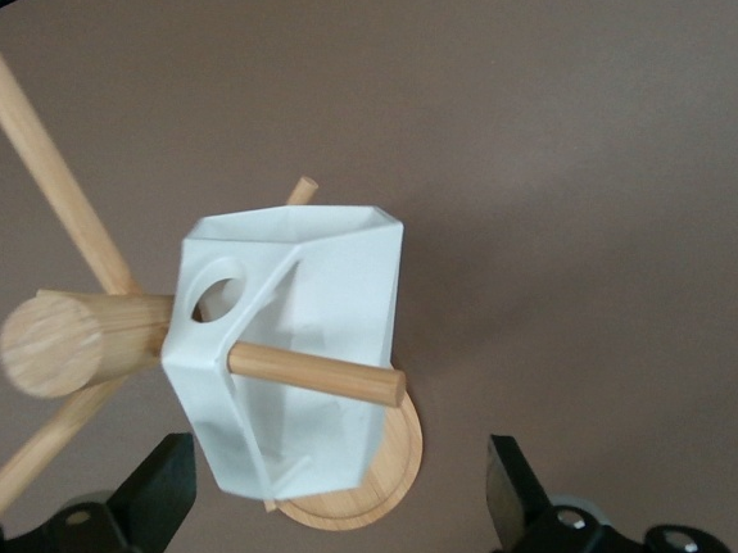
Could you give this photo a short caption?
White faceted mug on a wooden rack

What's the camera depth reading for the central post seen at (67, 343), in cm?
11.9cm

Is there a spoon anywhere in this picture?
No, none is visible.

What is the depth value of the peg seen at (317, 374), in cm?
13.1cm

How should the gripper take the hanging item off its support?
Grip it gently by its sides and slide it outward along the peg until the handle clears the end.

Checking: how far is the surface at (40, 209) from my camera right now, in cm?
40.9cm

